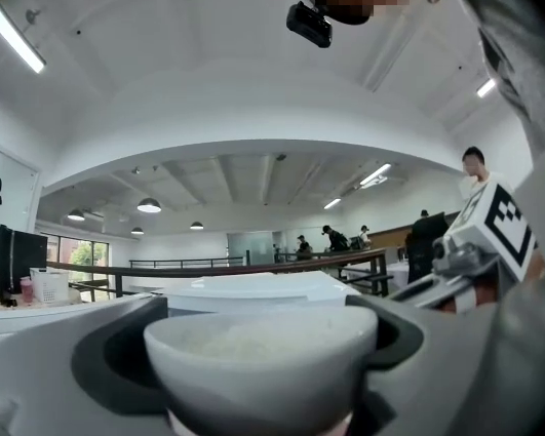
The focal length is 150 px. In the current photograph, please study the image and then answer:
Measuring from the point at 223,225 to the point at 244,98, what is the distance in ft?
14.370

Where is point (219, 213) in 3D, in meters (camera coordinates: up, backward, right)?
(0.155, -5.360, -1.919)

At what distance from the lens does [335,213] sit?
6010mm

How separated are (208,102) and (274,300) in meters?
1.991

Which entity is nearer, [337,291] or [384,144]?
[337,291]

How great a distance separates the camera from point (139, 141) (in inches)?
47.93

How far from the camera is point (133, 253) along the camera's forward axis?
4.218m

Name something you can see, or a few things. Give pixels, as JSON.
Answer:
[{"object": "white bowl", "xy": [258, 355]}]

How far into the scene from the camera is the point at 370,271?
1476 mm

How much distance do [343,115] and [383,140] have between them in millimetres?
596

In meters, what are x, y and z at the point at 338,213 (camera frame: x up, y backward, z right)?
(0.169, -6.025, 2.623)

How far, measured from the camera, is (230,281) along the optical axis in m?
0.442

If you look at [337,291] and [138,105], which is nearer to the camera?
[337,291]

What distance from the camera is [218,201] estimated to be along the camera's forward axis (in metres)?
5.391

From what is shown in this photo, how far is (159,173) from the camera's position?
11.616 feet

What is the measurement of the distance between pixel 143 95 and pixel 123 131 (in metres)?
0.650

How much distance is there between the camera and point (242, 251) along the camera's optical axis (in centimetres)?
542.3

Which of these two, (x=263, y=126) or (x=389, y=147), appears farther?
(x=389, y=147)
